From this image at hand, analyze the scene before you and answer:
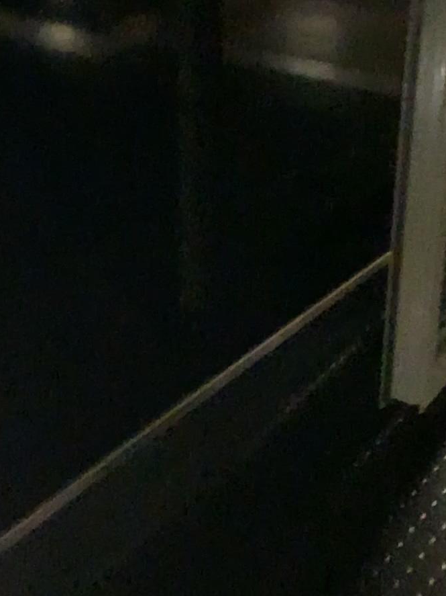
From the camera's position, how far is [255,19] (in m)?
1.47

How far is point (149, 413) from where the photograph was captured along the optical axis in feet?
5.26

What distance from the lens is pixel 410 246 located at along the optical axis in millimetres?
1630

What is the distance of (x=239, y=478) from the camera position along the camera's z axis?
1772 millimetres

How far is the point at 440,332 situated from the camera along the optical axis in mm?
1872

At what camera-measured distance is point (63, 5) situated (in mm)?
1180

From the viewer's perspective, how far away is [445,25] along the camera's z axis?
4.96ft

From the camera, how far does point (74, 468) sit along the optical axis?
1.49 m
